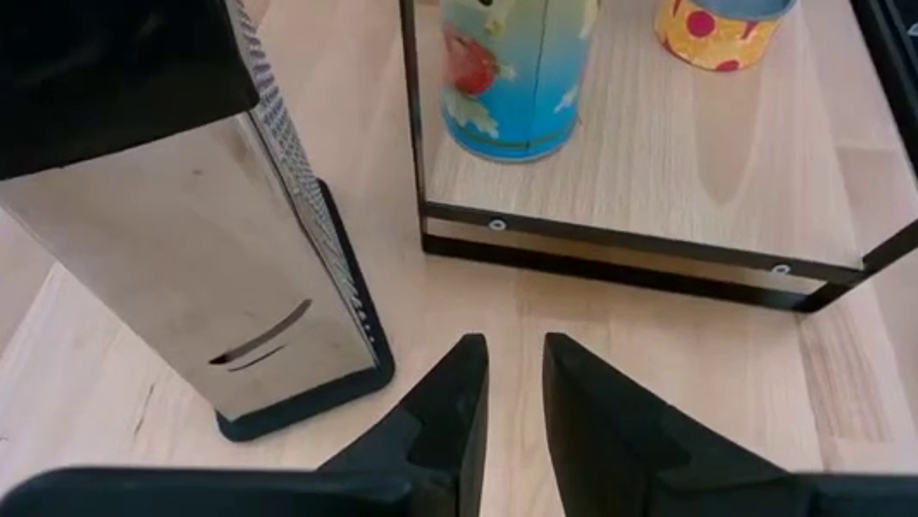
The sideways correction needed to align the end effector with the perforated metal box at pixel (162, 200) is 7.2 centimeters left.
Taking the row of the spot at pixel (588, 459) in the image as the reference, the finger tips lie above it.
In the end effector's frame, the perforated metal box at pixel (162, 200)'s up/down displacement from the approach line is 2.7 centimeters up.
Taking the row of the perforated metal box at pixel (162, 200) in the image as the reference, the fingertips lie below it.
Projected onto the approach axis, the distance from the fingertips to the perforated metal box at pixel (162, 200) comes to 1.6 centimeters.
